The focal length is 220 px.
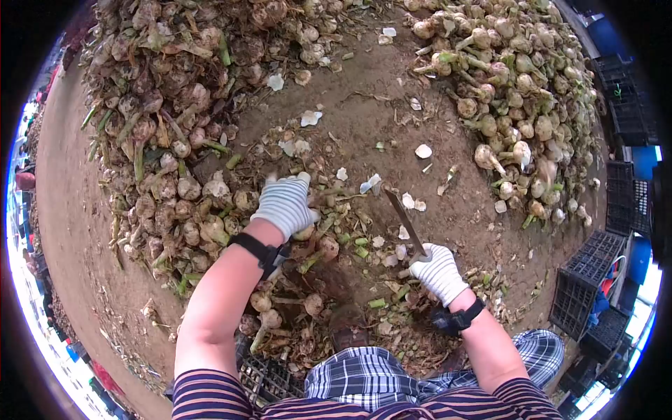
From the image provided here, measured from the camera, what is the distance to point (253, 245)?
0.277 m

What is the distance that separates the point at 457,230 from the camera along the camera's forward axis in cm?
46.7

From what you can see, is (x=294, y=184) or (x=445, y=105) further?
(x=445, y=105)

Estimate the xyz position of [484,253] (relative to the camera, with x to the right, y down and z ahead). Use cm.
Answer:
(39.1, 10.0, 47.4)

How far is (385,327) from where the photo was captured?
0.486m

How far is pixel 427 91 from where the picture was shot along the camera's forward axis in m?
0.410

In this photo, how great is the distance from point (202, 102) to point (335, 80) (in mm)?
287

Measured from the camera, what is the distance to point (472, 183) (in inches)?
17.76

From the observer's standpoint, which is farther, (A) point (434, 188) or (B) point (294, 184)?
(A) point (434, 188)

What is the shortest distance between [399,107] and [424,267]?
1.107 ft

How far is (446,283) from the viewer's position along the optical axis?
30.4 centimetres

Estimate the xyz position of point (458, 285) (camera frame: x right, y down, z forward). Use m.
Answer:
(0.196, 0.113, 0.300)

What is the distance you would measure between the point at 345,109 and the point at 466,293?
41.6 centimetres

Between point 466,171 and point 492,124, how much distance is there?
5.54 inches

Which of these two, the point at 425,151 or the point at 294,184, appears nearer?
the point at 294,184

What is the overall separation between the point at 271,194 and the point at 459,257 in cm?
45.8

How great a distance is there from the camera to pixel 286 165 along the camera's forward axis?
43.3 cm

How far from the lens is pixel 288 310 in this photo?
1.640 ft

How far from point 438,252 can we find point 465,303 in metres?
0.101

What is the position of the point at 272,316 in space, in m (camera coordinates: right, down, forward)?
(-0.156, 0.237, 0.455)

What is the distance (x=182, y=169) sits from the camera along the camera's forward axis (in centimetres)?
36.2
